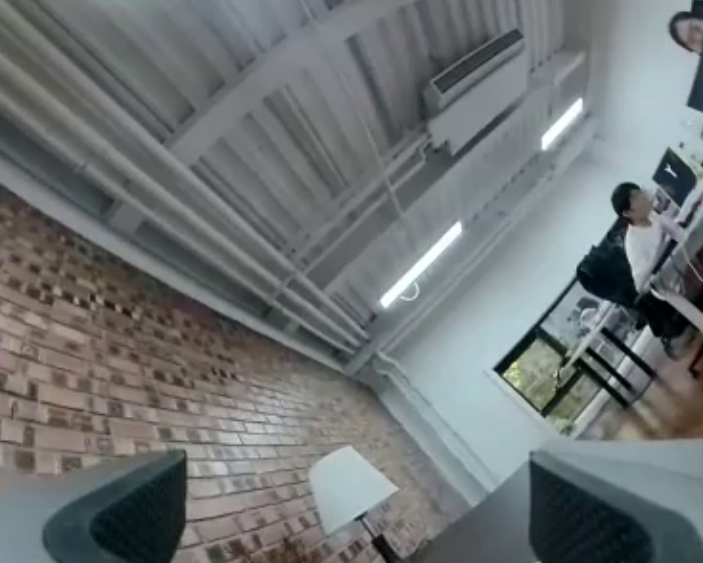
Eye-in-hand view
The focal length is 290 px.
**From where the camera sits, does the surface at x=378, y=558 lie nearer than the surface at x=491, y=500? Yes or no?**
No

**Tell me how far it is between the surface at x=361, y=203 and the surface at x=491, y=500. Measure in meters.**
Approximately 2.51 metres

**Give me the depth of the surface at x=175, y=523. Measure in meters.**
Approximately 0.06 metres

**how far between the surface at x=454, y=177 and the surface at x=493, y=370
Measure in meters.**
Approximately 2.36 metres

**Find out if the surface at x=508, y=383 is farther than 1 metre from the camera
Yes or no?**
Yes

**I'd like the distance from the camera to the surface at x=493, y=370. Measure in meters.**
Approximately 3.33 metres

